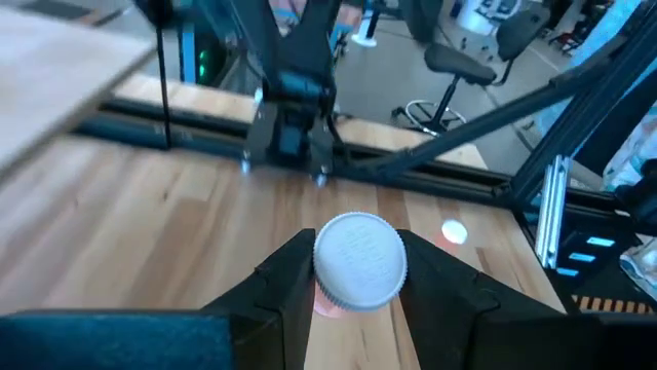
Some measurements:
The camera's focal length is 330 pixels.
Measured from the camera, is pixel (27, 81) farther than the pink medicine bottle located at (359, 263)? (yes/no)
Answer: yes
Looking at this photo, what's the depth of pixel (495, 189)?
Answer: 52.0cm
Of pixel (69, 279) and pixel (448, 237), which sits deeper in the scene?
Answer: pixel (448, 237)
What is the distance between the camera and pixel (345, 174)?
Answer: 49.1cm
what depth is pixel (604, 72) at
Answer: 37.9cm
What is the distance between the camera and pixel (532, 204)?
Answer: 51.4cm
